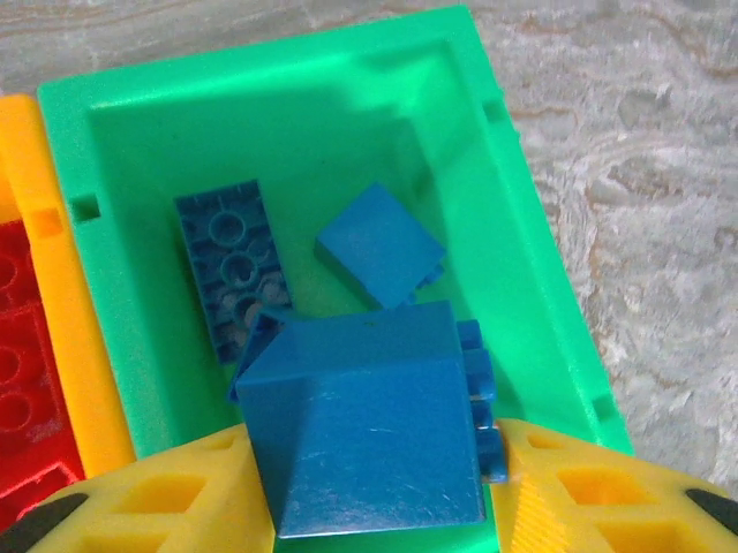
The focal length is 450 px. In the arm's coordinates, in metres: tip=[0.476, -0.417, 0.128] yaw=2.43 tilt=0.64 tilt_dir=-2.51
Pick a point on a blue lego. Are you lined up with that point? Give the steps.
Blue lego: at (369, 426)
Going straight down, the gripper lands at: (381, 447)
Offset right in the image ≈ -0.004 m
Offset up in the image ≈ 0.007 m
Image right, in the arm's axes = (cos(yaw), sin(yaw)) = (cos(2.43), sin(2.43)) = (-0.757, 0.653)
Image up, in the arm's axes = (-sin(yaw), cos(yaw)) = (-0.653, -0.757)
Move = offset right × image right + offset up × image up = -0.004 × (-0.757, 0.653) + 0.007 × (-0.653, -0.757) = (-0.002, -0.008) m
Target = tip + move = (0.476, -0.417) + (-0.002, -0.008) = (0.474, -0.425) m
Distance to move = √((-0.002)² + (-0.008)²) = 0.008 m
Lined up (within 0.02 m)? 0.008 < 0.02, so yes
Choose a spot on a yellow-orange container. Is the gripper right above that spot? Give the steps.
Yellow-orange container: at (58, 300)
Going straight down, the gripper lands at: (381, 447)
Offset right in the image ≈ -0.075 m
Offset up in the image ≈ 0.032 m
Image right, in the arm's axes = (cos(yaw), sin(yaw)) = (cos(2.43), sin(2.43)) = (-0.757, 0.653)
Image up, in the arm's axes = (-sin(yaw), cos(yaw)) = (-0.653, -0.757)
Move = offset right × image right + offset up × image up = -0.075 × (-0.757, 0.653) + 0.032 × (-0.653, -0.757) = (0.036, -0.073) m
Target = tip + move = (0.476, -0.417) + (0.036, -0.073) = (0.512, -0.490) m
Distance to move = √(0.036² + (-0.073)²) = 0.081 m
Lined up (within 0.02 m)? 0.081 ≥ 0.02, so no
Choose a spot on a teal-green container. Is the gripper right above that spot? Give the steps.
Teal-green container: at (507, 196)
Going straight down, the gripper lands at: (381, 447)
Offset right in the image ≈ 0.041 m
Offset up in the image ≈ 0.063 m
Image right, in the arm's axes = (cos(yaw), sin(yaw)) = (cos(2.43), sin(2.43)) = (-0.757, 0.653)
Image up, in the arm's axes = (-sin(yaw), cos(yaw)) = (-0.653, -0.757)
Move = offset right × image right + offset up × image up = 0.041 × (-0.757, 0.653) + 0.063 × (-0.653, -0.757) = (-0.072, -0.021) m
Target = tip + move = (0.476, -0.417) + (-0.072, -0.021) = (0.404, -0.438) m
Distance to move = √((-0.072)² + (-0.021)²) = 0.075 m
Lined up (within 0.02 m)? 0.075 ≥ 0.02, so no
